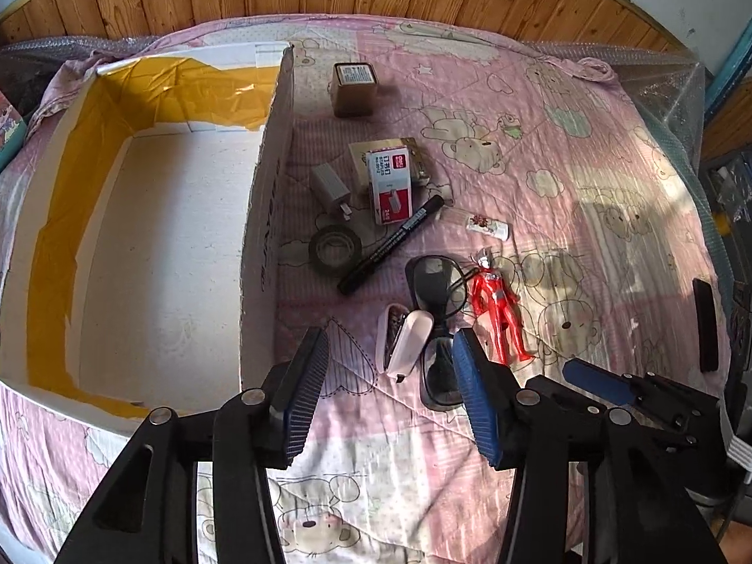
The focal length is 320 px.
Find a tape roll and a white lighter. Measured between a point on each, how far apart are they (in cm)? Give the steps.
Tape roll: pixel (335, 249), depth ~ 29.6 cm
White lighter: pixel (488, 227), depth ~ 33.0 cm
Gap across the image ~ 15.5 cm
Depth gap = 33.0 - 29.6 = 3.4 cm
Straight-line distance = sqrt(gap across the image**2 + depth gap**2) = sqrt(15.5**2 + 3.4**2) = 15.9 cm
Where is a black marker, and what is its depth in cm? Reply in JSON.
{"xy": [390, 244], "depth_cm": 29.7}
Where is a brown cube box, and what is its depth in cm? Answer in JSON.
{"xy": [354, 89], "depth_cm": 33.2}
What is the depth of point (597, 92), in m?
0.538
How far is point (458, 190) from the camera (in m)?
0.352
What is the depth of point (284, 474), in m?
0.211
